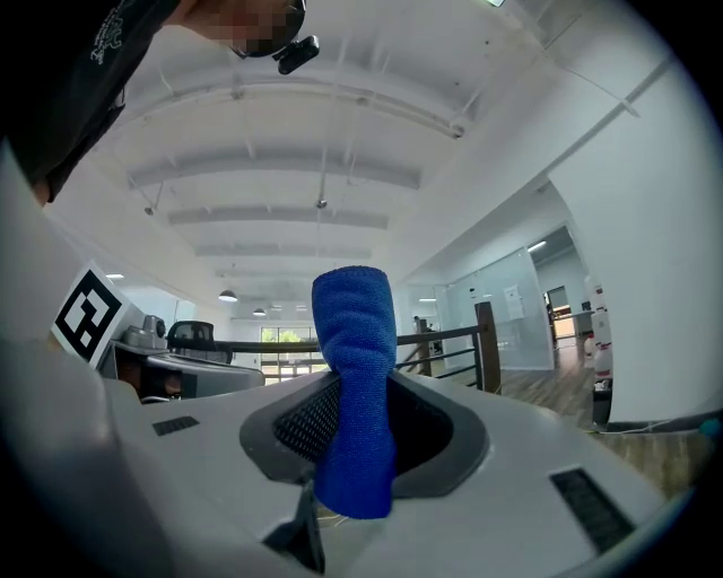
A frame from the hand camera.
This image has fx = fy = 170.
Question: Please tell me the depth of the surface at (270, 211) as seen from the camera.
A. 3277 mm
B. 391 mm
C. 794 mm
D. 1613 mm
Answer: A. 3277 mm

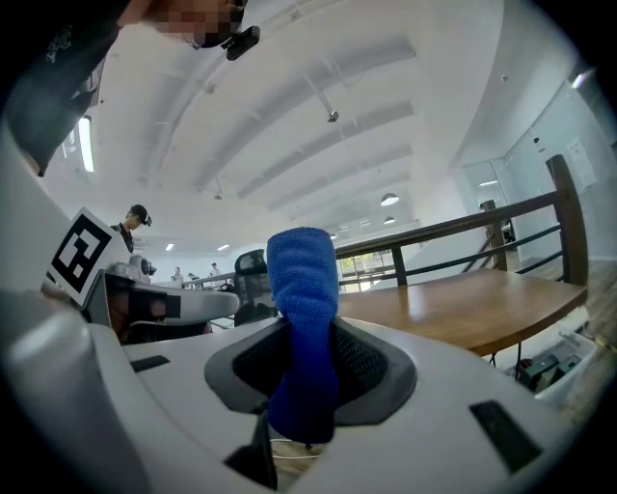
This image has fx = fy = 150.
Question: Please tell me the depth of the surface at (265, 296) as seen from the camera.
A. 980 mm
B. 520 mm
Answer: A. 980 mm

